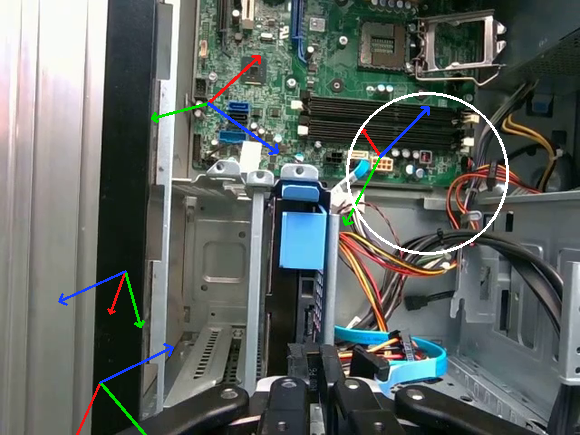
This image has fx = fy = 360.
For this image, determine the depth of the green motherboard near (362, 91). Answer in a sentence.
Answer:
In camera coordinates, the green motherboard near (362, 91) has a depth of 12.1 inches.
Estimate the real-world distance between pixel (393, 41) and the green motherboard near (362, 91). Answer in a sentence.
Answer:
Measured point to point, pixel (393, 41) and the green motherboard near (362, 91) are 2.0 inches apart.
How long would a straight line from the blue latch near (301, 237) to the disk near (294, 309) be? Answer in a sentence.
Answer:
The estimated distance from the disk near (294, 309) to the blue latch near (301, 237) is 1.4 inches.
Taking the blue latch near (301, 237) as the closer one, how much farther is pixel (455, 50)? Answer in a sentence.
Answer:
Pixel (455, 50) is more remote from the camera than the blue latch near (301, 237) by 5.7 inches.
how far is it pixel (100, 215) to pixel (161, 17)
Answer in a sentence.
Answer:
The 3D distance between pixel (100, 215) and pixel (161, 17) comes to 3.4 inches.
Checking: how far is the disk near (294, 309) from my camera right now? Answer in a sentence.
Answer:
The camera sees the disk near (294, 309) at a depth of 6.7 inches.
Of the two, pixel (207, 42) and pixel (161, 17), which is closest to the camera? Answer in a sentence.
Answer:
Between pixel (207, 42) and pixel (161, 17), the lens is nearest to pixel (161, 17).
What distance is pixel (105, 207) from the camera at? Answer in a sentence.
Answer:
The distance between the lens and pixel (105, 207) is 5.6 inches.
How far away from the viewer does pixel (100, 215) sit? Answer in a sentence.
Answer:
In camera coordinates, pixel (100, 215) has a depth of 5.6 inches.
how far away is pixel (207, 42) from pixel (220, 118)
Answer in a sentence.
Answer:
A straight line from pixel (220, 118) to pixel (207, 42) would be 2.5 inches long.
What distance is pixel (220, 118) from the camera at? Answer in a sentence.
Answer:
The camera is separated from pixel (220, 118) by 11.7 inches.
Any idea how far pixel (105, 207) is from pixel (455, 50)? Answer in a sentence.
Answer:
From pixel (105, 207) to pixel (455, 50) it is 12.3 inches.
